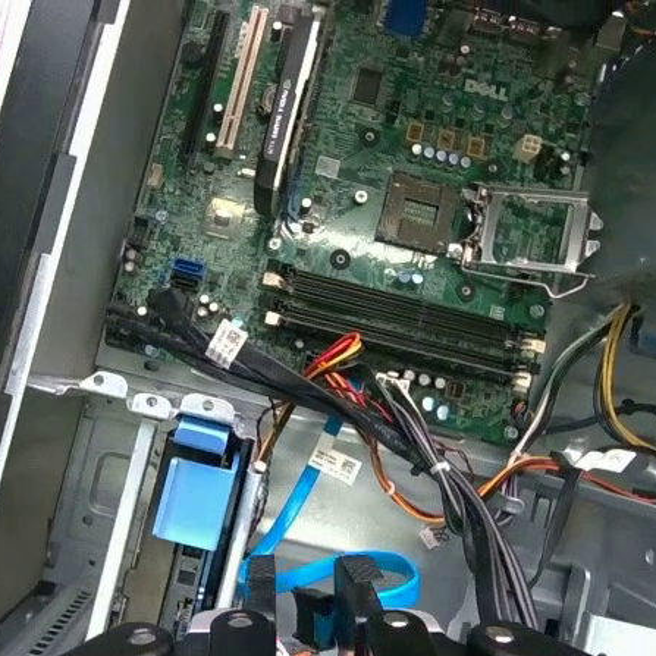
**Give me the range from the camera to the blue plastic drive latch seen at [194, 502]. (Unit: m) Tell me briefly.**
0.187 m.

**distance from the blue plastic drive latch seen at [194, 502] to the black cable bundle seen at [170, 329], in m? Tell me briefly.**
0.110 m or so.

